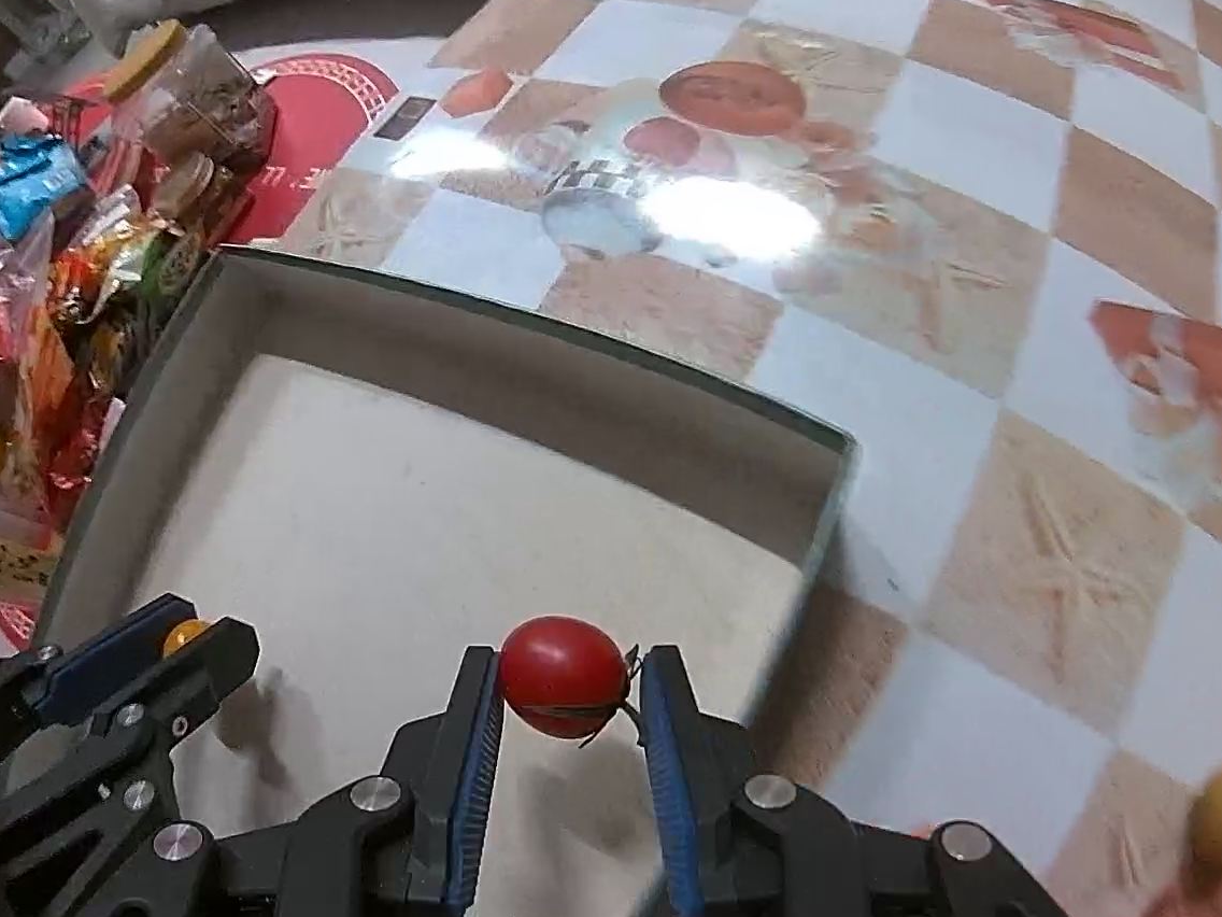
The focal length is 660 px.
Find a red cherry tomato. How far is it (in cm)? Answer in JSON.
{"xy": [563, 668], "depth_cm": 10.8}
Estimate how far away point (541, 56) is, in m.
0.228
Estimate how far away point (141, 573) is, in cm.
20.8
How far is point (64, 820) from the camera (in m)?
0.088
